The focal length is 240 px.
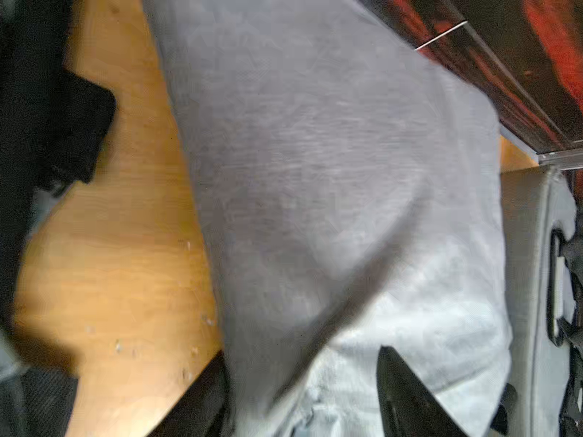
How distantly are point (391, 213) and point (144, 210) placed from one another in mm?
140

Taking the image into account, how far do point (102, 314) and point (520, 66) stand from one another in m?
0.480

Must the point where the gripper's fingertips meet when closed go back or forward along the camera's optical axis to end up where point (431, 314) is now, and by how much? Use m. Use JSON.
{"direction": "forward", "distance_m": 0.048}

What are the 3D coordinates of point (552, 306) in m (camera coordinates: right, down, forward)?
(0.347, 0.109, 0.317)

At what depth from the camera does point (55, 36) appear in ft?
0.377

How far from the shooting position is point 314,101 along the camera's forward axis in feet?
0.449

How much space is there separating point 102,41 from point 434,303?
228 millimetres

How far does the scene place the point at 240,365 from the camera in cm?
10.9

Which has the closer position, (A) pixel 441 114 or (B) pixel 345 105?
(B) pixel 345 105

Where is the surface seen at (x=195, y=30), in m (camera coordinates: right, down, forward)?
(-0.050, -0.093, 0.130)

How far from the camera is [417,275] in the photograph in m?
0.139

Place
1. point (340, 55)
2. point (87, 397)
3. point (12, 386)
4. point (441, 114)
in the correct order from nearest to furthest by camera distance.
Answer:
point (12, 386) < point (87, 397) < point (340, 55) < point (441, 114)

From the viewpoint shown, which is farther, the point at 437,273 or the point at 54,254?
the point at 437,273

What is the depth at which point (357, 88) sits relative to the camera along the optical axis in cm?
15.2

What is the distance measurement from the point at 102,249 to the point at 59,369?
55 millimetres

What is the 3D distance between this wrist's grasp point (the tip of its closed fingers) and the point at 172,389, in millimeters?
98

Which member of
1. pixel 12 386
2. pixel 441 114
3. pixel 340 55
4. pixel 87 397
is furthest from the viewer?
pixel 441 114

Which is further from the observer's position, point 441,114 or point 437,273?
point 441,114

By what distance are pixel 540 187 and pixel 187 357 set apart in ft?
1.514

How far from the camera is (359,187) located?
0.137 m

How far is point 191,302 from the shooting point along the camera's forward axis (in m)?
0.151

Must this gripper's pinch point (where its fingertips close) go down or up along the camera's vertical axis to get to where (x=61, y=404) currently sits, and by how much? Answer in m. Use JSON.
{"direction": "down", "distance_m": 0.027}

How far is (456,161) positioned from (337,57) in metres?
0.130

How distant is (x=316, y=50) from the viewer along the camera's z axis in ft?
0.473

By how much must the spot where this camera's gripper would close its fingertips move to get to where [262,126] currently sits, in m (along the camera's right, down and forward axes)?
(-0.017, -0.095, 0.033)

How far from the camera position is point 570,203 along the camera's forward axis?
0.377 metres

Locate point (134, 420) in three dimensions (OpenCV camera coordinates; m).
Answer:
(-0.085, 0.103, 0.135)
